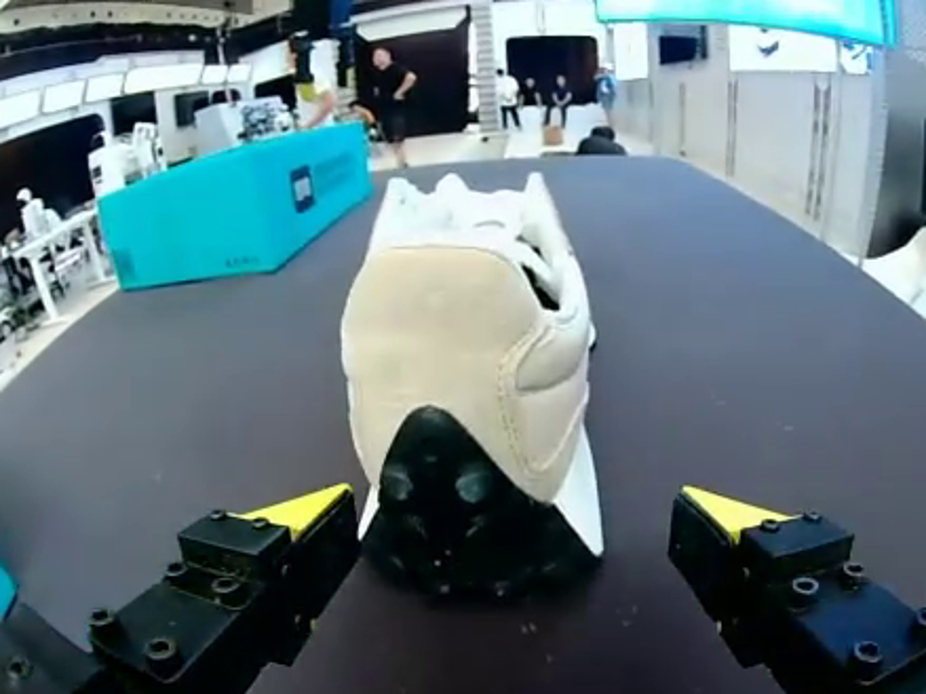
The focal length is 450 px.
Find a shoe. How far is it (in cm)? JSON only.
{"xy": [469, 323], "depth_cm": 11.4}
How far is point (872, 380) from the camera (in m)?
0.223
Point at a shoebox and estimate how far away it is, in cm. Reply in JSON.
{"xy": [239, 209], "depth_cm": 40.2}
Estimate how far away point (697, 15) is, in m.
1.102
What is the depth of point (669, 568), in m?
0.143
